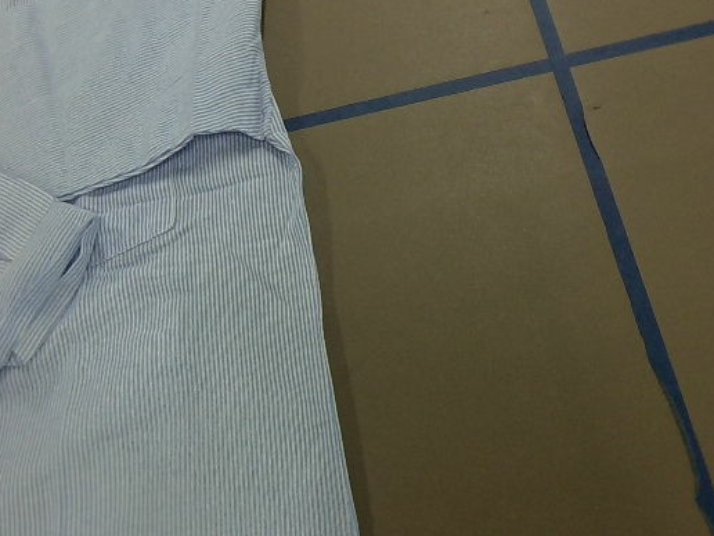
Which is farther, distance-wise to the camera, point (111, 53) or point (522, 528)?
point (111, 53)

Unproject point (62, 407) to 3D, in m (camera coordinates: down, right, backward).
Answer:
(0.077, -0.161, -0.354)

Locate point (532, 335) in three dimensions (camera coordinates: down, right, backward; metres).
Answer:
(0.035, 0.091, -0.330)

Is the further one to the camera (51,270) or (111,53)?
(111,53)

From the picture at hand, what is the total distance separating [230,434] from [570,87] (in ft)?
0.916

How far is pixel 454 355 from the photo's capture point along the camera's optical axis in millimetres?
333

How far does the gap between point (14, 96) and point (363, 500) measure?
14.33 inches

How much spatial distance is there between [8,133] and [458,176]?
0.304m

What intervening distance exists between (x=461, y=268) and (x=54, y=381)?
23.9cm

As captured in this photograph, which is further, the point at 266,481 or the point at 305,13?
the point at 305,13

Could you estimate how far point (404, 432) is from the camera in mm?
323

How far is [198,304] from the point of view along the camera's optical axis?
14.40 inches

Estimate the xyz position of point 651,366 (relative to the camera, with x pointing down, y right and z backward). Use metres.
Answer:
(0.049, 0.146, -0.314)

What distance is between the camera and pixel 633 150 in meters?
0.359

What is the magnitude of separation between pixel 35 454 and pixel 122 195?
6.24 inches

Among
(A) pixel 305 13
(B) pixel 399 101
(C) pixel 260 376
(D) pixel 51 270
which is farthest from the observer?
(A) pixel 305 13

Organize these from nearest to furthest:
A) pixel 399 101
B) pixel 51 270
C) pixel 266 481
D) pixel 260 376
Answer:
pixel 266 481 → pixel 260 376 → pixel 51 270 → pixel 399 101

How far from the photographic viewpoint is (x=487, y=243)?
35.3 cm

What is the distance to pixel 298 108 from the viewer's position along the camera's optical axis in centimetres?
41.1

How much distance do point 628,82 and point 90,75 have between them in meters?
0.352

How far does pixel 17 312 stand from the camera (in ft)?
1.210

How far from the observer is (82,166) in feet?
1.355

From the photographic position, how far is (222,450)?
332 millimetres
